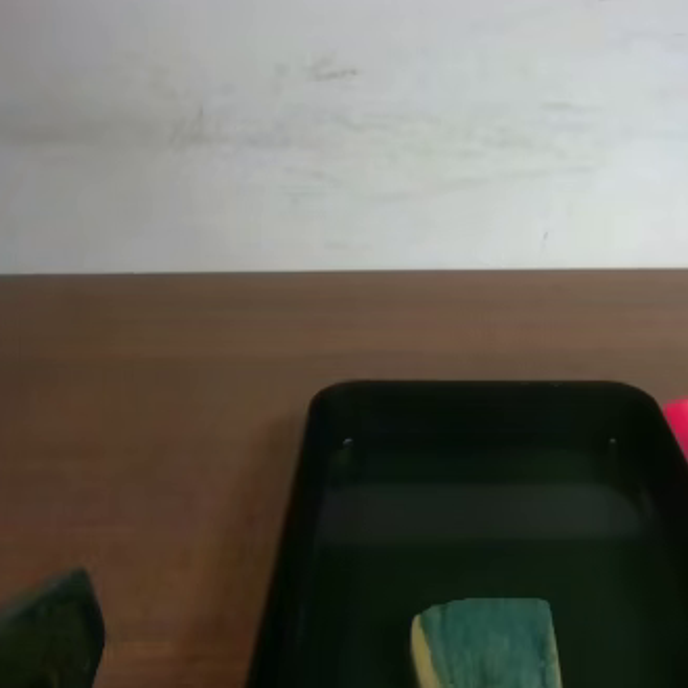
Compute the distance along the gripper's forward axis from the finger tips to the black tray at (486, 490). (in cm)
~22.6cm
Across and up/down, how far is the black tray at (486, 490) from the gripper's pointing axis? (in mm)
Right by 25mm; down by 152mm
